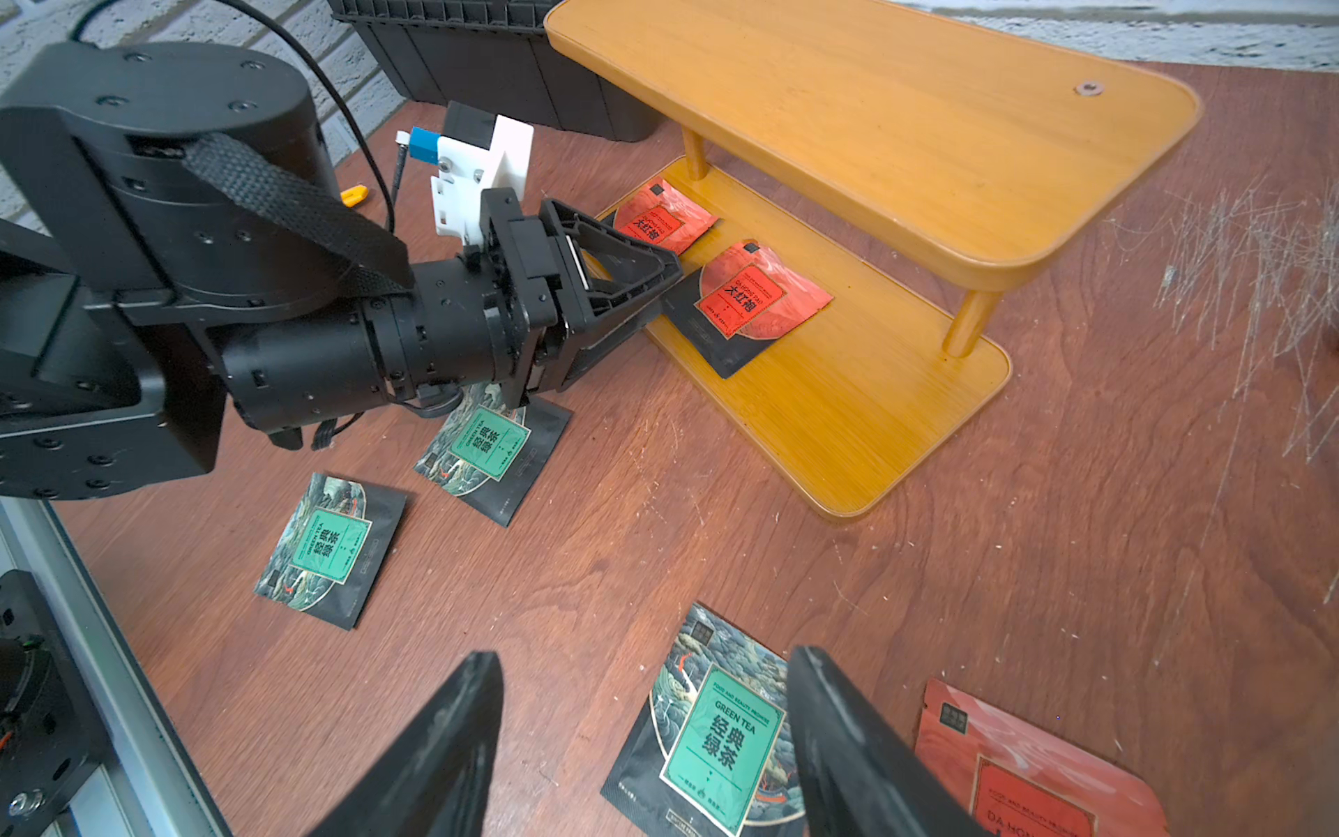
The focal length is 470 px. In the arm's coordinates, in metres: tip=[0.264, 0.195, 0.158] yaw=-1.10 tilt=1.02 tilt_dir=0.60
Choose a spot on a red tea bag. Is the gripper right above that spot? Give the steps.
Red tea bag: at (657, 216)
Going straight down, the gripper lands at: (714, 698)
Offset right in the picture ≈ -0.024 m
Offset up in the picture ≈ 0.312 m
Picture right, in the arm's axes = (cos(yaw), sin(yaw)) = (cos(-1.10), sin(-1.10)) = (0.454, -0.891)
Picture up, in the arm's axes = (-sin(yaw), cos(yaw)) = (0.891, 0.454)
Move = offset right × picture right + offset up × picture up = -0.024 × (0.454, -0.891) + 0.312 × (0.891, 0.454) = (0.267, 0.163) m
Target = tip + move = (0.264, 0.195) + (0.267, 0.163) = (0.531, 0.358) m
Distance to move = √(0.267² + 0.163²) = 0.313 m
Lined up (within 0.02 m)? 0.313 ≥ 0.02, so no
